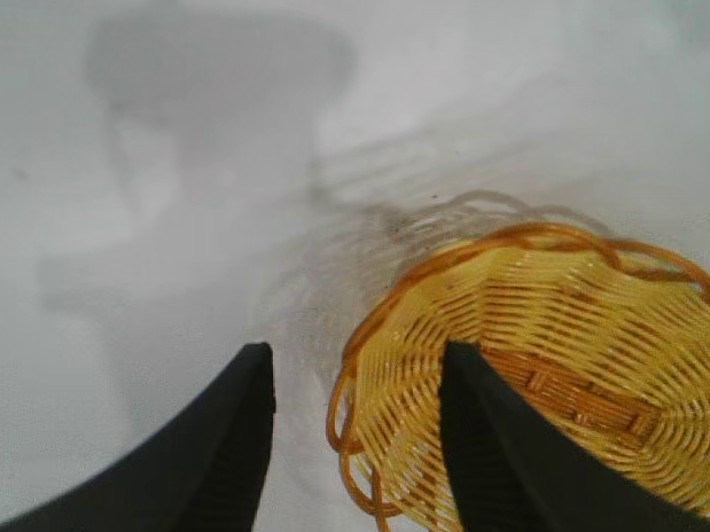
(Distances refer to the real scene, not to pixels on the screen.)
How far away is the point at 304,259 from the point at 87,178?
0.266 feet

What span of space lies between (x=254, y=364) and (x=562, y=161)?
150 mm

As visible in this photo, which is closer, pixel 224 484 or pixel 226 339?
pixel 224 484

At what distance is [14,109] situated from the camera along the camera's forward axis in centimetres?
20.4

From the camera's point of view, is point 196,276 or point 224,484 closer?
point 224,484

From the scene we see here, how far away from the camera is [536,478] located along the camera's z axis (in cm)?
7.5

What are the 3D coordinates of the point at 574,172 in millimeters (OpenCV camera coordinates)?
(79, -34, 214)

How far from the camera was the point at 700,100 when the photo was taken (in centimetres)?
21.0

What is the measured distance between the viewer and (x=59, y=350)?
22.1 cm

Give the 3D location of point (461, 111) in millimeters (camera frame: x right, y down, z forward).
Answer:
(38, -55, 209)

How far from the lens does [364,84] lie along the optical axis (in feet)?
0.677

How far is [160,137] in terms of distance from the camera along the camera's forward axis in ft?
0.682

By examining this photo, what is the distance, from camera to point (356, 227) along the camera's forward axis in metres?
0.216

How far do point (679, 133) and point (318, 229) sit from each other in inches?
5.27

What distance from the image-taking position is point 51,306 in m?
0.218

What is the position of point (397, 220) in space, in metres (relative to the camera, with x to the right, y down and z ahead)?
(0.015, -0.017, 0.216)

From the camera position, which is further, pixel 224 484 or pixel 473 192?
pixel 473 192

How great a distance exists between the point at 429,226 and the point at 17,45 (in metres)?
0.154

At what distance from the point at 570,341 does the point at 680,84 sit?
0.324 feet

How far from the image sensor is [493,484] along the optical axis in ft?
0.286

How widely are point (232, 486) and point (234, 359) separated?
0.088 ft
